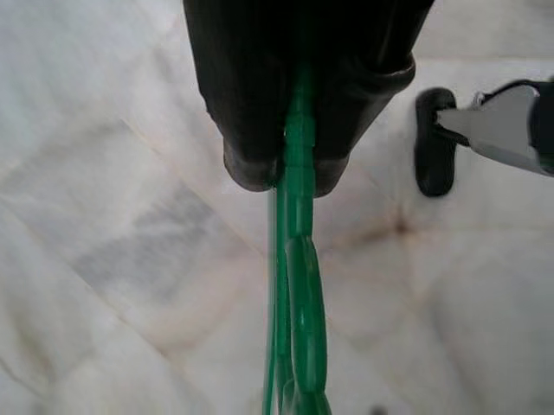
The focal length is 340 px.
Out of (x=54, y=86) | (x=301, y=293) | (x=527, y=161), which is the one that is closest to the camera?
(x=301, y=293)

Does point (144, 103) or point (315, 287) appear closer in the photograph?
point (315, 287)

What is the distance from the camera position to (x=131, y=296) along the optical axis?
61.8cm

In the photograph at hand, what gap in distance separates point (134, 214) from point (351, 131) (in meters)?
0.602

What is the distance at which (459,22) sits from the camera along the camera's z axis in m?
0.595

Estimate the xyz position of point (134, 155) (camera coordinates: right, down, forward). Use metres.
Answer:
(-0.249, -0.105, 0.602)

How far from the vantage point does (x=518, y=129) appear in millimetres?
344

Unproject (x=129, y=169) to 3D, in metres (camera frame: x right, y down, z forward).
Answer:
(-0.259, -0.081, 0.604)

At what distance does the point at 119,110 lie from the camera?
1.959ft

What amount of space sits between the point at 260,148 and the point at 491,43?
0.714 meters

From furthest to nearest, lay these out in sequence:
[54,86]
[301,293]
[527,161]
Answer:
[54,86], [527,161], [301,293]

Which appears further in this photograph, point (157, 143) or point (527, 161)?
point (157, 143)

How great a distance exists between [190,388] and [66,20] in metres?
0.690

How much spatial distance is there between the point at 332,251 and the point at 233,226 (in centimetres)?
18.2

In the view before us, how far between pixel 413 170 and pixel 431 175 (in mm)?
33

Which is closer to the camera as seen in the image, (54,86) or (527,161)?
(527,161)

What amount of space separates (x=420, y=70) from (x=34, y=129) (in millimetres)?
685

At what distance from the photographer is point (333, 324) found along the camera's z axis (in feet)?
2.033

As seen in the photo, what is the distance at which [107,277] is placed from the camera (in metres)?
0.616

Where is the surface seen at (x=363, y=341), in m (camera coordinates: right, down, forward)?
(0.157, 0.231, 0.622)

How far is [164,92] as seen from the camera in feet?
1.959

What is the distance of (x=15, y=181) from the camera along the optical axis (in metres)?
0.602

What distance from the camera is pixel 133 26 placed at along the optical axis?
0.589 m
